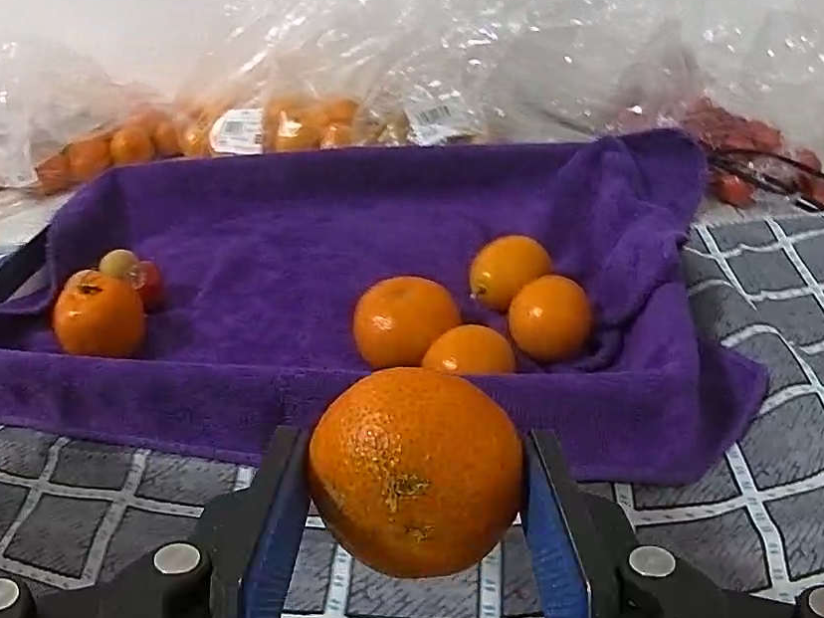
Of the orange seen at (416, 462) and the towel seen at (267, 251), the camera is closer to the orange.
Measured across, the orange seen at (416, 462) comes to 3.9 centimeters.
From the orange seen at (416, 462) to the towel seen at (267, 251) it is 24.9 centimeters.
